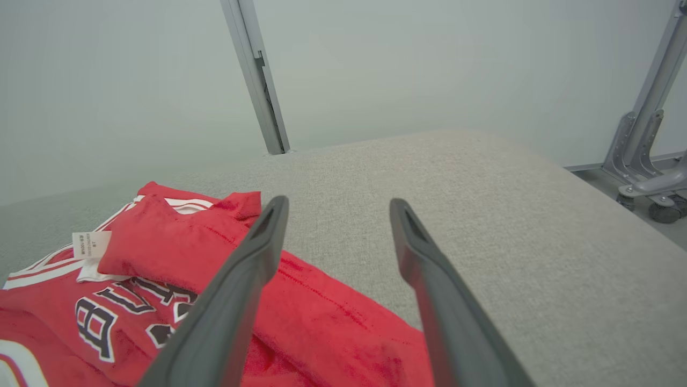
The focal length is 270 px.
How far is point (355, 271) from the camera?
8.09 inches

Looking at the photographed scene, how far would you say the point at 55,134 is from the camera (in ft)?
2.181

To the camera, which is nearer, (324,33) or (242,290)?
(242,290)

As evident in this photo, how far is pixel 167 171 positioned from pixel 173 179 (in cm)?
40.7

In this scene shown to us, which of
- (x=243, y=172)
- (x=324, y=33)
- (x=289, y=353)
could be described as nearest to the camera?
(x=289, y=353)

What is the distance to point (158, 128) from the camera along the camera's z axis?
671 mm

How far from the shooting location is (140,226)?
0.224m

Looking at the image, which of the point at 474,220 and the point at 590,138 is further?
the point at 590,138

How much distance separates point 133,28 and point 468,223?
0.753 m

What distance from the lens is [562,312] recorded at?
159 millimetres

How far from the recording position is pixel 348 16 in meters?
0.562

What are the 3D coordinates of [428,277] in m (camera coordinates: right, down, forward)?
(0.024, 0.024, 0.073)

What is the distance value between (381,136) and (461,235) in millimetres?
527

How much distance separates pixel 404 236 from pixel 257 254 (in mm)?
47

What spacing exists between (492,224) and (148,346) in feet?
0.872

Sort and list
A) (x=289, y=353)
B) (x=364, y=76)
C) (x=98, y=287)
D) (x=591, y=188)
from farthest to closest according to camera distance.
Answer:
(x=364, y=76), (x=591, y=188), (x=98, y=287), (x=289, y=353)

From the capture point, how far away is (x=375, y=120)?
689 mm

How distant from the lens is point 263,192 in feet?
1.051

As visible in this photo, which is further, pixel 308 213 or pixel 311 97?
pixel 311 97

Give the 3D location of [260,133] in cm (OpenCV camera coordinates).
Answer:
(-21.3, -15.2, 69.4)

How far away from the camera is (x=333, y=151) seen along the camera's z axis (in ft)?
1.359

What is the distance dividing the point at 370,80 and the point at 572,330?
1.981ft

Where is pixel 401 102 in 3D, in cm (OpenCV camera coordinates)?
(15.5, -22.4, 66.8)
